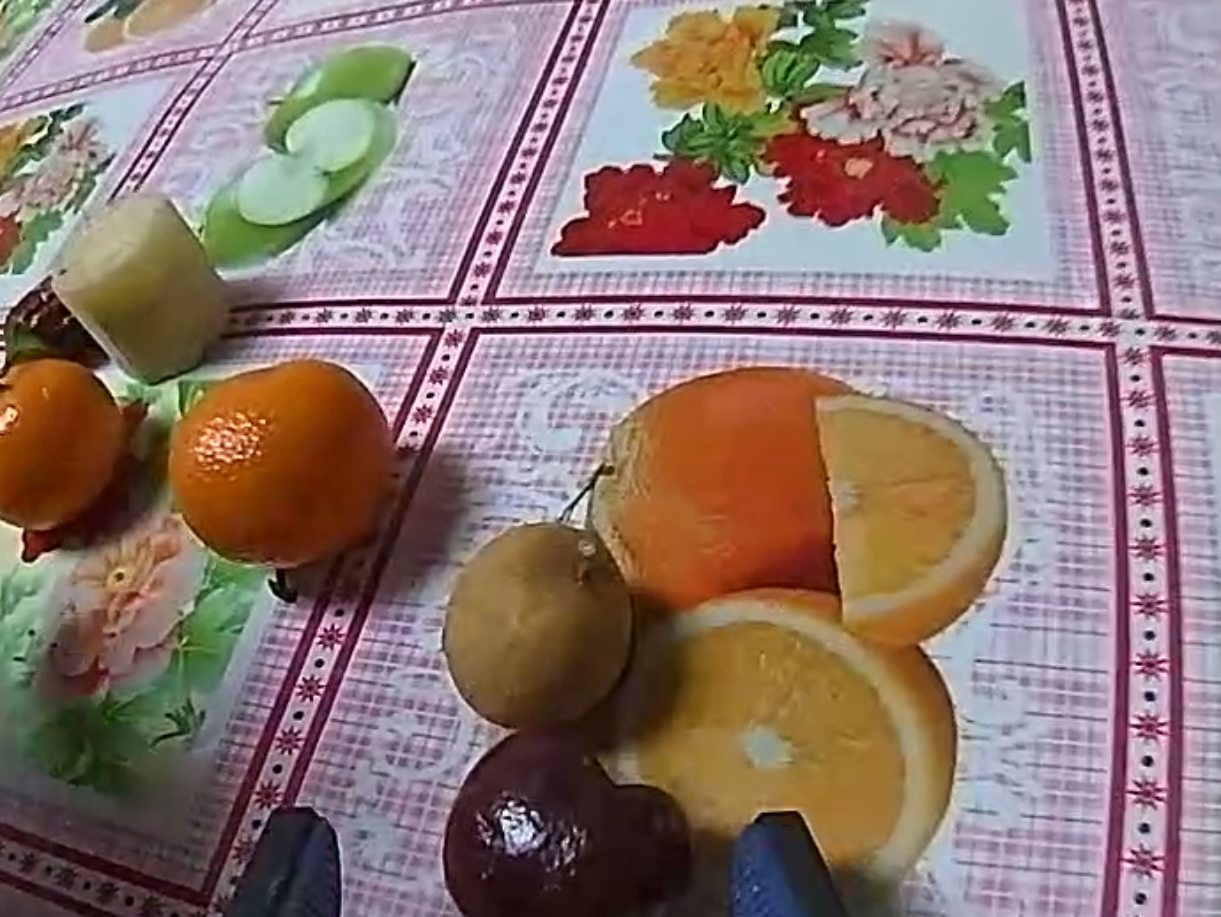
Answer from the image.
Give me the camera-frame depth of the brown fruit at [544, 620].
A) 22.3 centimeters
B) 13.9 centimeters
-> B) 13.9 centimeters
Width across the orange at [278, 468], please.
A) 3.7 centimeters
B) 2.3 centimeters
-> A) 3.7 centimeters
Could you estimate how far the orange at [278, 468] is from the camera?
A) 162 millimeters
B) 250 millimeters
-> A) 162 millimeters
